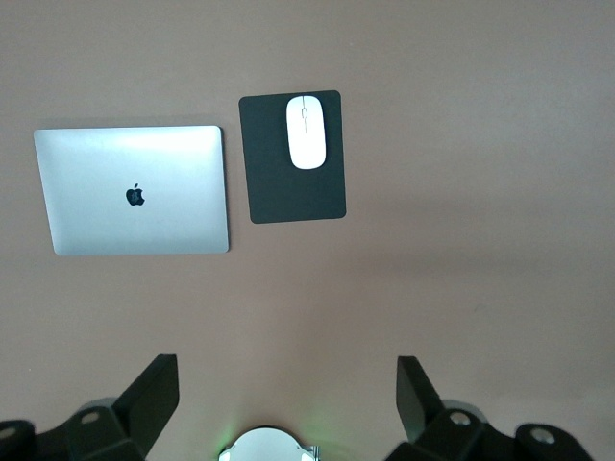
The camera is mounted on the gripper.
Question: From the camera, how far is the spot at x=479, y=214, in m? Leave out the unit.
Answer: 0.644

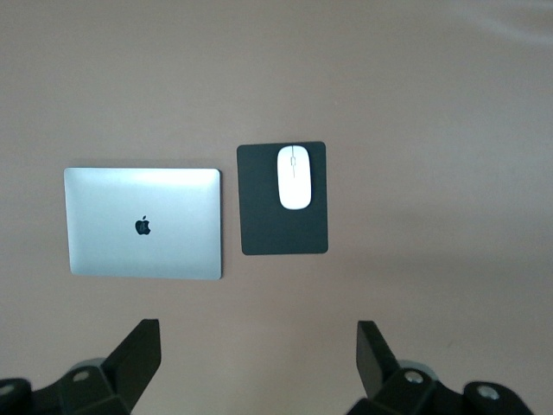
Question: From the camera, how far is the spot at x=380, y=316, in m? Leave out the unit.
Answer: 0.644

